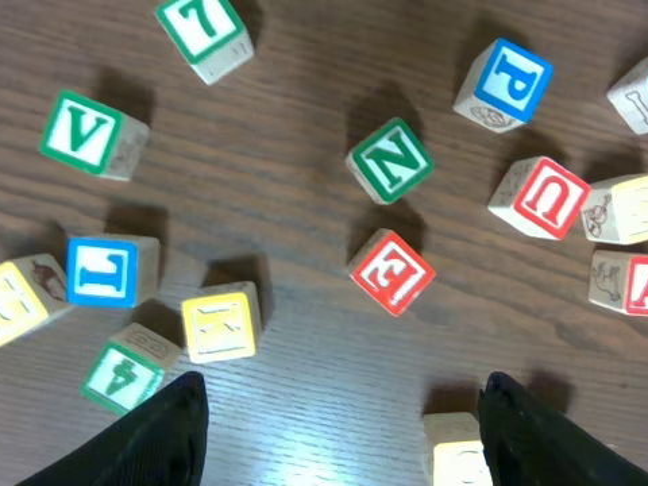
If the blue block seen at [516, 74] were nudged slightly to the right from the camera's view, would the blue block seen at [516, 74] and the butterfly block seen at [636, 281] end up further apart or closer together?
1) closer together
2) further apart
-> 1
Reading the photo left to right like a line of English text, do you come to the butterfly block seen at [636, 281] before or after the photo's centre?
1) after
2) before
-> 1
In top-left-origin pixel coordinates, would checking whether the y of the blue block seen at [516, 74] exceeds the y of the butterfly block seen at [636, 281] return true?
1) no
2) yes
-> 1
